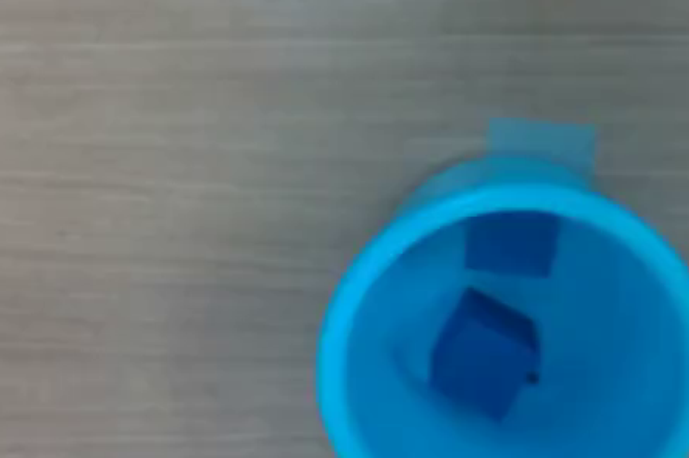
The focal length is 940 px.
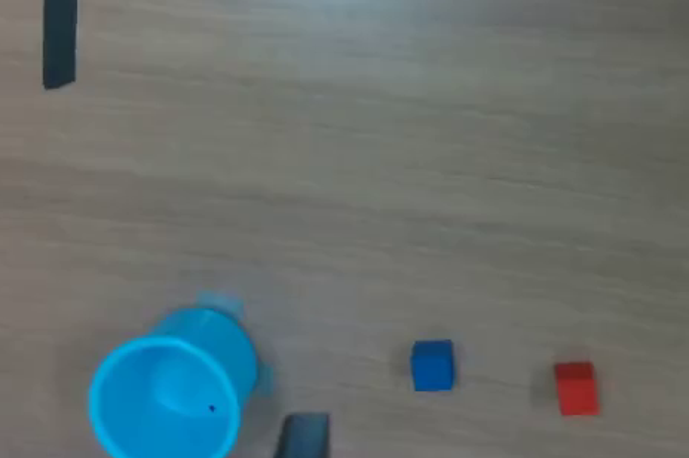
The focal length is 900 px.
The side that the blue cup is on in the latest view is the left.
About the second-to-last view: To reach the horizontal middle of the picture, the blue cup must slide left.
